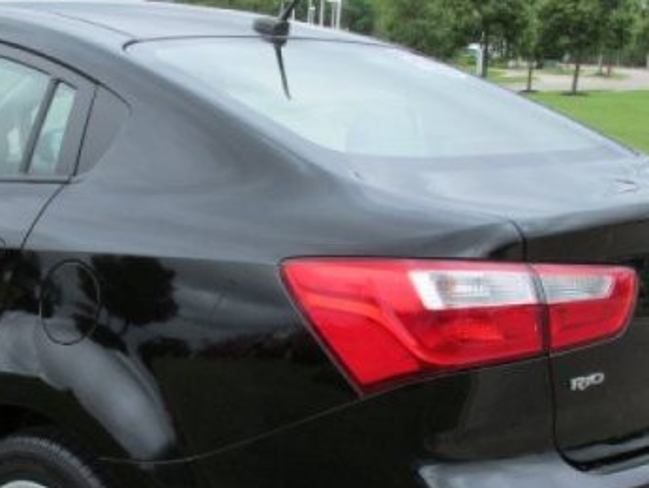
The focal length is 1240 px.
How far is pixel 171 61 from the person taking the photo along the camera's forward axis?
3.06 metres

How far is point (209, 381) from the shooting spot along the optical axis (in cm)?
249

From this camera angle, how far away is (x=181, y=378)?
2.52m

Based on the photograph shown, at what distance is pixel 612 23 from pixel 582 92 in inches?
92.2

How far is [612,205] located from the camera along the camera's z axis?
8.69 feet

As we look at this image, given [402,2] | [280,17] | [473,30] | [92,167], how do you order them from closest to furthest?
[92,167], [280,17], [473,30], [402,2]

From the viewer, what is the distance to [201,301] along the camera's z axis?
2.52 metres

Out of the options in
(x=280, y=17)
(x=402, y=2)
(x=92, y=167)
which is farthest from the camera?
(x=402, y=2)

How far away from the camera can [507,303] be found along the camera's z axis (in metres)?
2.36

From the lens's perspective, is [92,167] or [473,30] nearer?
[92,167]

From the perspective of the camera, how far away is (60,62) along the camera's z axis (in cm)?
307

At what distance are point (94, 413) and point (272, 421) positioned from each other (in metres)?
0.43

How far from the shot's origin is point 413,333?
2333mm

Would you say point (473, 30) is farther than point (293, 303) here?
Yes

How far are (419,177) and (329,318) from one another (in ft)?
1.60

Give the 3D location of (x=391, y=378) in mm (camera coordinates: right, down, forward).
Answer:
(123, 251, 2335)

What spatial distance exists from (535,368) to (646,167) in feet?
3.42

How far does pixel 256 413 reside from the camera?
244 cm

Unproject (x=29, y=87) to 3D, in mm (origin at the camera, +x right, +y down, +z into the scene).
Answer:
(-748, -400, 3106)

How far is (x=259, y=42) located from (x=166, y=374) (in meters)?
1.28

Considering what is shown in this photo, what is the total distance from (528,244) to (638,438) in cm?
52

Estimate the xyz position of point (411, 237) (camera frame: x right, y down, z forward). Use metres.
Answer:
(0.16, -0.01, 2.41)

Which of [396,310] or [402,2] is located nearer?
[396,310]
